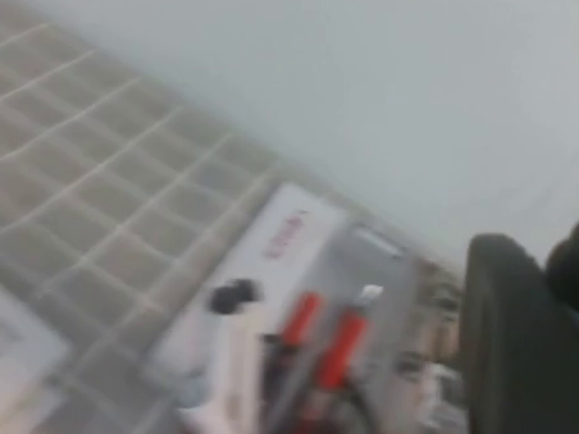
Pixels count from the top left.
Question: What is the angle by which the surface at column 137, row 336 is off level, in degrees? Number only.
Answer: 0

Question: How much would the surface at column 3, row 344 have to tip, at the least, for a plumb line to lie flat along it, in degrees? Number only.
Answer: 87

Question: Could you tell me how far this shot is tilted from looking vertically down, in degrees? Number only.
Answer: 50

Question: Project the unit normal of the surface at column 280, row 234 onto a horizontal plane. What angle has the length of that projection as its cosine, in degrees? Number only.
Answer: 88

